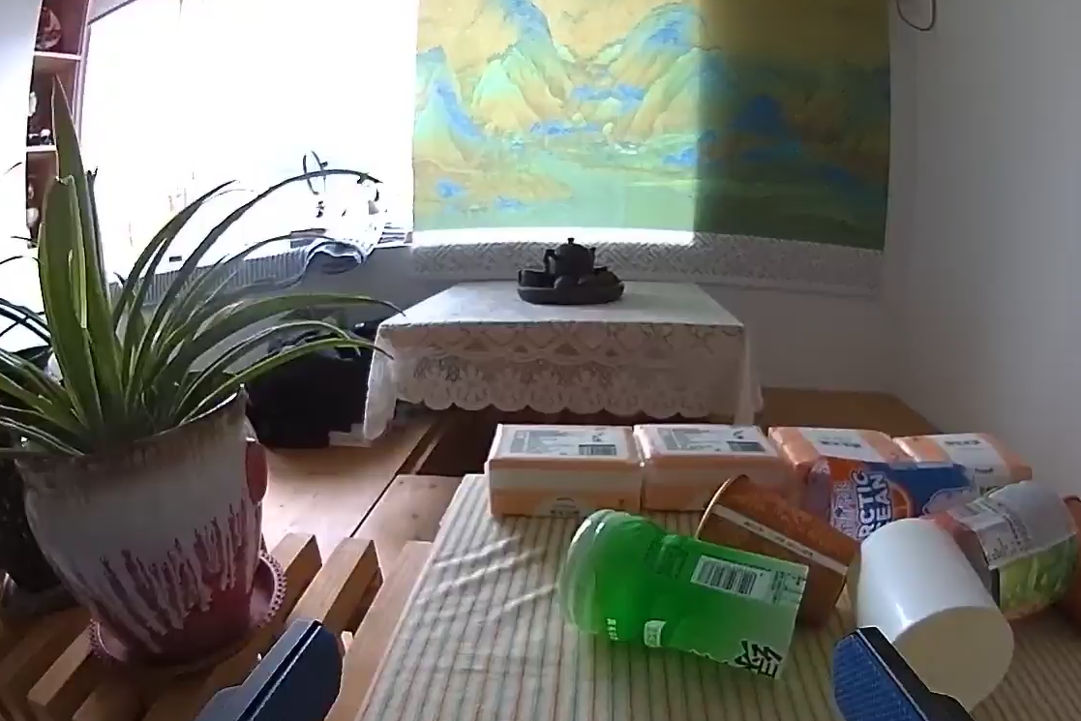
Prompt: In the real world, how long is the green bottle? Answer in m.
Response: 0.11m

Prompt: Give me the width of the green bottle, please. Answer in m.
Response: 0.06m

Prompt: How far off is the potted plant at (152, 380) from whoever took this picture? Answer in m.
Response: 0.26m

